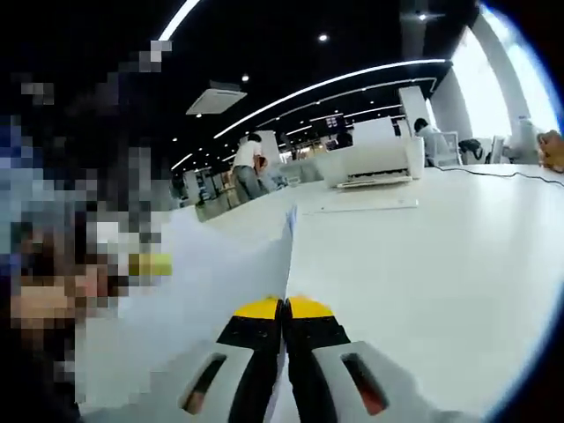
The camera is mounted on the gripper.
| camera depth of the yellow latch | no yellow latch in view |
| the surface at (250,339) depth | 6.2 centimeters |
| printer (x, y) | (370,163) |
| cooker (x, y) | cooker not found |
